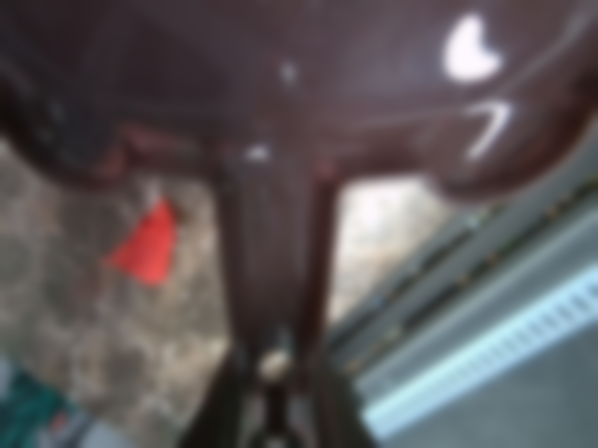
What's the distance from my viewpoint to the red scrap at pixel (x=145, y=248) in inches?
8.7
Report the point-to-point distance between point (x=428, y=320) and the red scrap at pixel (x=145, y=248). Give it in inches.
10.2
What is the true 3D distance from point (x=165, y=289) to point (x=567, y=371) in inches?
14.3
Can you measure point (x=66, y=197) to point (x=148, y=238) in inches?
4.0
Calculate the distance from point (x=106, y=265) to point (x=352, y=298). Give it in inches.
10.1
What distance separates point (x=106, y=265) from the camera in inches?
10.0
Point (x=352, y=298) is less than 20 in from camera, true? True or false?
true
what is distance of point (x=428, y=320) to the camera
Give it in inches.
9.1
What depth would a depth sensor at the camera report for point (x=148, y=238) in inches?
8.5
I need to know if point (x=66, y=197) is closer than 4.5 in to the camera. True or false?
false
